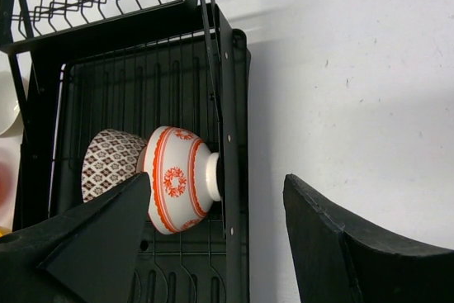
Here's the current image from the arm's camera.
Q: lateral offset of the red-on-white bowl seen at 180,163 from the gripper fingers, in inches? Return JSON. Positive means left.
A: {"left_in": 1.5}
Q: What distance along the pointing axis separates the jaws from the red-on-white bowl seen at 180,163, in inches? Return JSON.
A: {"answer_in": 3.8}
